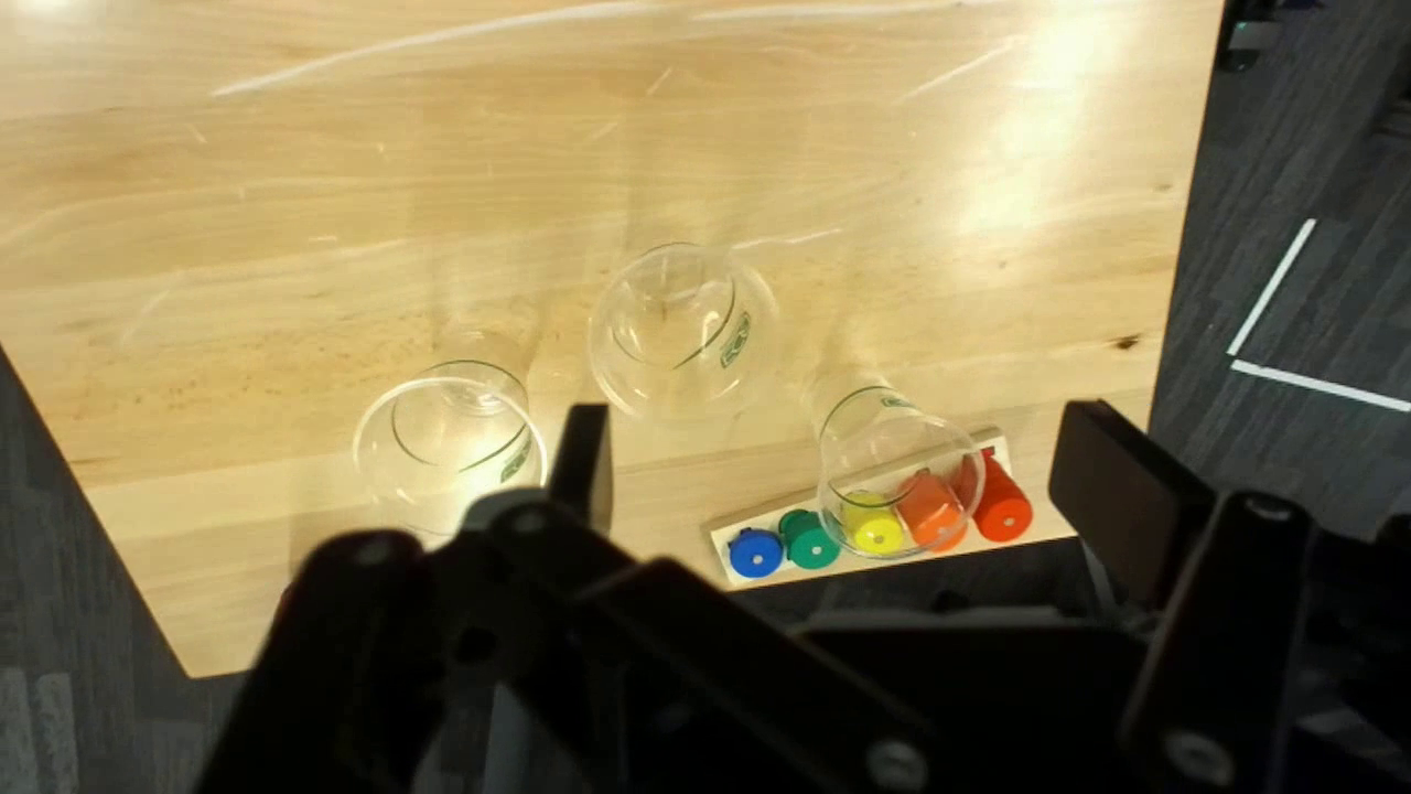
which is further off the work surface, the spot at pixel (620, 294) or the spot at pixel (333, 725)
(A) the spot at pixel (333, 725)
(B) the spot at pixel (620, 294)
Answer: (A)
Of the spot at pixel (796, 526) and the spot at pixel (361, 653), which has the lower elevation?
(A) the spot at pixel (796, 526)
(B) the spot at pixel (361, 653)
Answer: (A)
